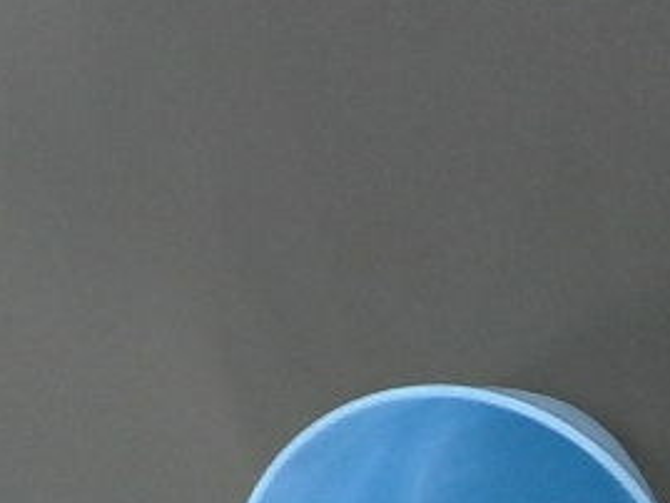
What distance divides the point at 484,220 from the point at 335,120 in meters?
0.04

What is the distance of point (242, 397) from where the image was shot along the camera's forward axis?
28.6 centimetres

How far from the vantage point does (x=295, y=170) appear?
282mm

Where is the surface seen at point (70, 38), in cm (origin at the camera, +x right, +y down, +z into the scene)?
(-7.0, -5.7, 30.0)

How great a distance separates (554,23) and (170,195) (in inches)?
4.07

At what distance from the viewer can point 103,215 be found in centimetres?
29.7

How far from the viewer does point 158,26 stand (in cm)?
29.2

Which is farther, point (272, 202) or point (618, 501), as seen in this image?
point (272, 202)

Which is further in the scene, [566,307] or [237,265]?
[237,265]

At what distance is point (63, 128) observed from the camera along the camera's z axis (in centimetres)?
30.1

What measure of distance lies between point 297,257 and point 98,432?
0.07m

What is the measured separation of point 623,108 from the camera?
0.852 feet

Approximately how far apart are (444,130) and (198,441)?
0.323 ft

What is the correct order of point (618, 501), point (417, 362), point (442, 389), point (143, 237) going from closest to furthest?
point (442, 389)
point (618, 501)
point (417, 362)
point (143, 237)

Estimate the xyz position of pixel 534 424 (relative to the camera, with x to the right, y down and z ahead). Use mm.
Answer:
(43, 37, 256)

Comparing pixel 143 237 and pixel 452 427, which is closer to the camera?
pixel 452 427

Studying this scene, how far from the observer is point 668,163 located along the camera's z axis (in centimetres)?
25.7

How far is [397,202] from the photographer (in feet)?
0.90

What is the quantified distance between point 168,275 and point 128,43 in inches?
2.42

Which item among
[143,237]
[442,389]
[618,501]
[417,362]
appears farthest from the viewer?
[143,237]

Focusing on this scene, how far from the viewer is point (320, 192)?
0.920ft

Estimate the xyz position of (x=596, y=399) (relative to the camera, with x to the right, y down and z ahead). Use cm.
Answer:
(5.8, 3.3, 26.2)
